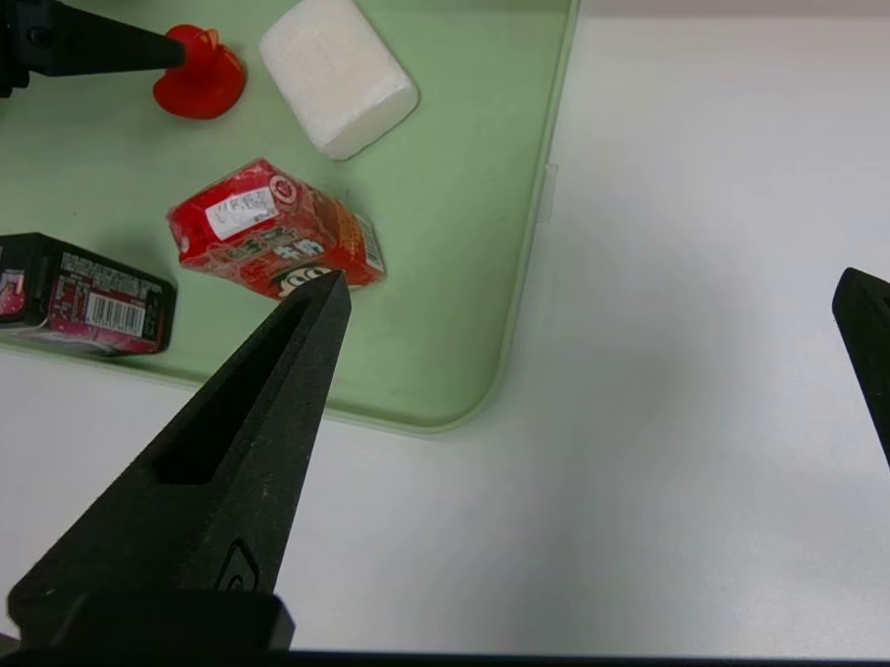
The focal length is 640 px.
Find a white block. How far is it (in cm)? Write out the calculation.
Position in the image: (339, 76)
Opposite edges: (290, 106), (379, 40)
Span in pixels = √((379 − 290)² + (106 − 40)²) = 111 px
Actual span ≈ 5.8 cm
Depth = focal length × actual span / span in pixels = 640 × 5.8 / 111 = 33.4 cm
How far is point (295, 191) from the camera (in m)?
0.25
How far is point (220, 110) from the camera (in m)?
0.37
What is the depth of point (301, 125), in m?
0.33
